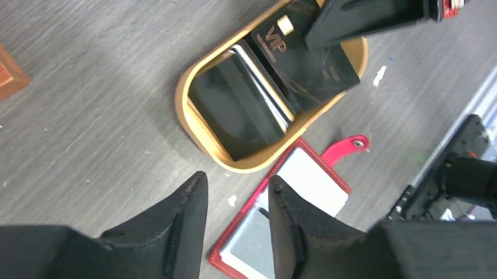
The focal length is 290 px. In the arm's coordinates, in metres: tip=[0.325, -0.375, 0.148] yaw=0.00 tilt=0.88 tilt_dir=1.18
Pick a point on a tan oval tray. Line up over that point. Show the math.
Tan oval tray: at (248, 165)
Spot straight below the gripper: (179, 151)
Offset right in the image ≈ 0.052 m
Offset up in the image ≈ -0.010 m
Image right, in the arm's axes = (cos(yaw), sin(yaw)) = (cos(0.00), sin(0.00)) = (1.000, 0.000)
Image up, in the arm's axes = (-sin(yaw), cos(yaw)) = (0.000, 1.000)
Move = offset right × image right + offset up × image up = 0.052 × (1.000, 0.000) + (-0.010) × (0.000, 1.000) = (0.052, -0.010) m
Target = tip + move = (0.325, -0.375) + (0.052, -0.010) = (0.377, -0.385) m
Distance to move = √(0.052² + (-0.010)²) = 0.053 m
Lined up before the move (within 0.02 m)? 0.053 ≥ 0.02, so no
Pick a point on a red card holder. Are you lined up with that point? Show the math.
Red card holder: at (352, 144)
Spot straight below the gripper: (179, 151)
Offset right in the image ≈ 0.185 m
Offset up in the image ≈ 0.001 m
Image right, in the arm's axes = (cos(yaw), sin(yaw)) = (cos(0.00), sin(0.00)) = (1.000, 0.000)
Image up, in the arm's axes = (-sin(yaw), cos(yaw)) = (0.000, 1.000)
Move = offset right × image right + offset up × image up = 0.185 × (1.000, 0.000) + 0.001 × (0.000, 1.000) = (0.185, 0.001) m
Target = tip + move = (0.325, -0.375) + (0.185, 0.001) = (0.510, -0.374) m
Distance to move = √(0.185² + 0.001²) = 0.185 m
Lined up (within 0.02 m)? 0.185 ≥ 0.02, so no
